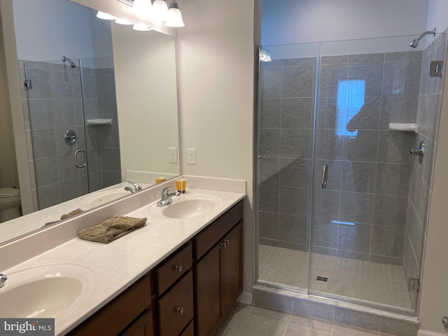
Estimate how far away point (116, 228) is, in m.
1.739
